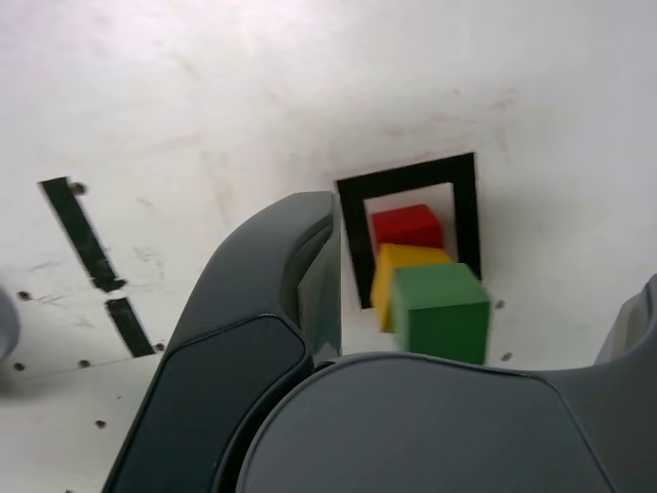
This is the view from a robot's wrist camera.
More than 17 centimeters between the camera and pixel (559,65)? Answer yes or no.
yes
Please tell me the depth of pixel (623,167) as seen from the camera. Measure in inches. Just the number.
10.7
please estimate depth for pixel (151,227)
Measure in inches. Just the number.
11.1
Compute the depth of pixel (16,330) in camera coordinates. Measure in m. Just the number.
0.311
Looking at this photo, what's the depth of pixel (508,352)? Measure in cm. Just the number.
33.4
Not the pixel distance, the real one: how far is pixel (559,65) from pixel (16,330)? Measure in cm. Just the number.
43.1
